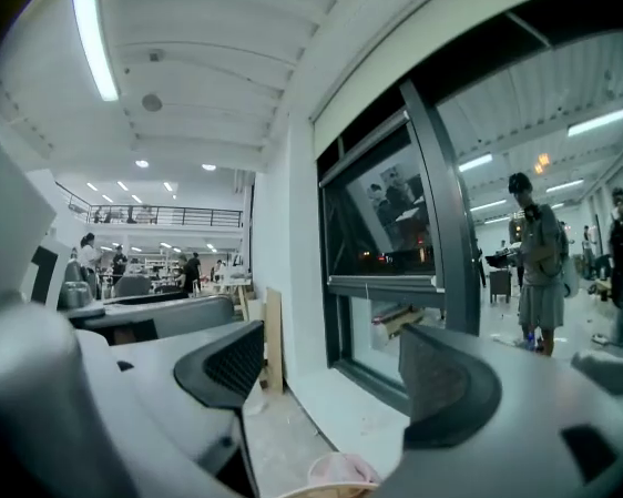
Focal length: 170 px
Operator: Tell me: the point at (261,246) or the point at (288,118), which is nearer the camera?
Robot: The point at (288,118).
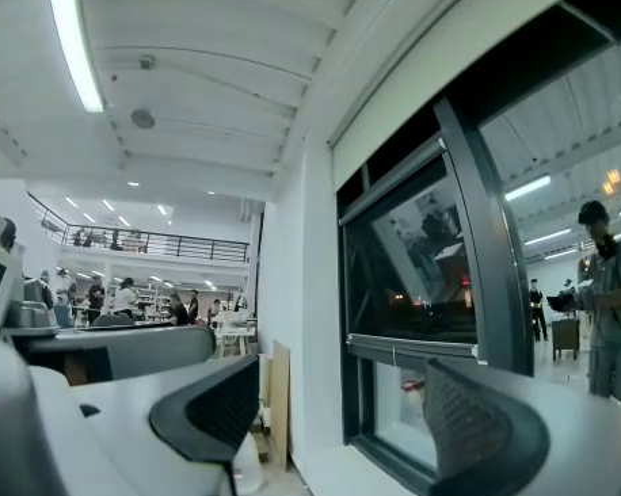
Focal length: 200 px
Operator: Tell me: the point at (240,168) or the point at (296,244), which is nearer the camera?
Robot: The point at (296,244).
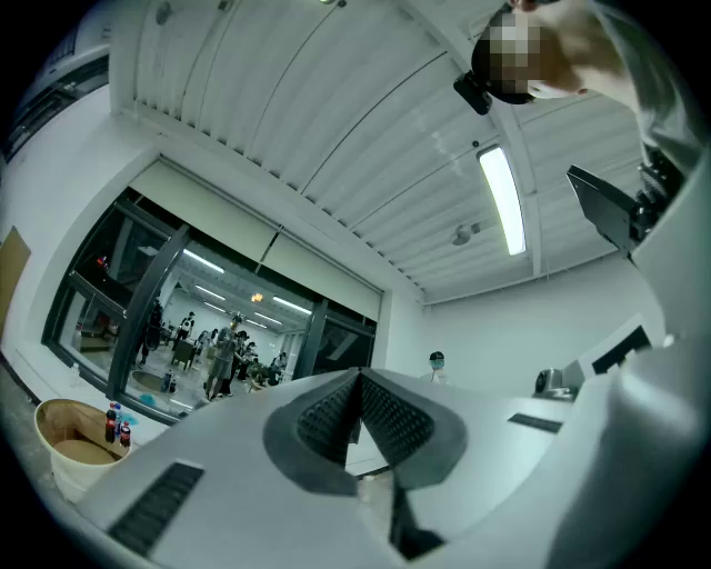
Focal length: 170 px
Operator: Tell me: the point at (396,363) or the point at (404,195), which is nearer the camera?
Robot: The point at (404,195).
